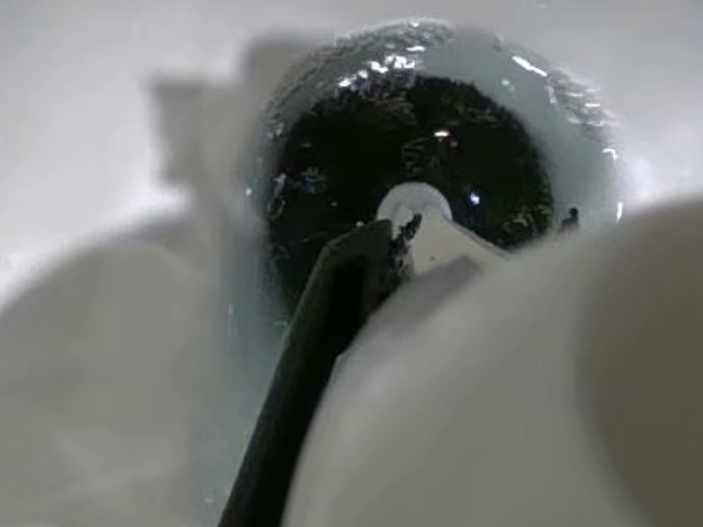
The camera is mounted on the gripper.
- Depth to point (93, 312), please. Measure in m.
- It's roughly 0.268 m from the lens.
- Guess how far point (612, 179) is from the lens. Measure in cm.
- I'd say 27.4 cm.
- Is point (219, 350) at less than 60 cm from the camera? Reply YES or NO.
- YES.
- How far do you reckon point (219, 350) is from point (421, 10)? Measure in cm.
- It's about 10.4 cm.
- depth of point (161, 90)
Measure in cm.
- 24.8 cm or so.
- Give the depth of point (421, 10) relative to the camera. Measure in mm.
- Its depth is about 251 mm.
